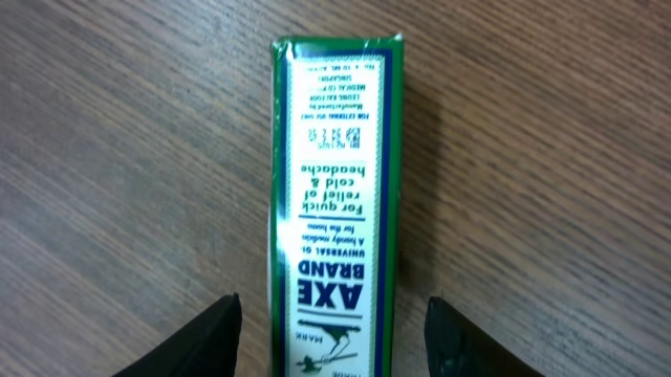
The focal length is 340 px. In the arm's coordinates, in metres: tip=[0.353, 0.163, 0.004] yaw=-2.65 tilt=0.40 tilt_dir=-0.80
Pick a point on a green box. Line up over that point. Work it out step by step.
Green box: pixel (339, 73)
Spot straight below the gripper: (331, 312)
Error right in the image ≈ 0.002 m
Error up in the image ≈ 0.061 m
Image right, in the arm's axes = (cos(yaw), sin(yaw)) = (cos(-2.65), sin(-2.65)) = (-0.882, -0.472)
Image up, in the arm's axes = (-sin(yaw), cos(yaw)) = (0.472, -0.882)
Move = error right × image right + error up × image up = 0.002 × (-0.882, -0.472) + 0.061 × (0.472, -0.882) = (0.027, -0.055) m
New position = tip + move = (0.353, 0.163) + (0.027, -0.055) = (0.380, 0.108) m
Distance to move = √(0.027² + (-0.055)²) = 0.061 m
Already lined up (within 0.02 m)? 0.061 ≥ 0.02, so no
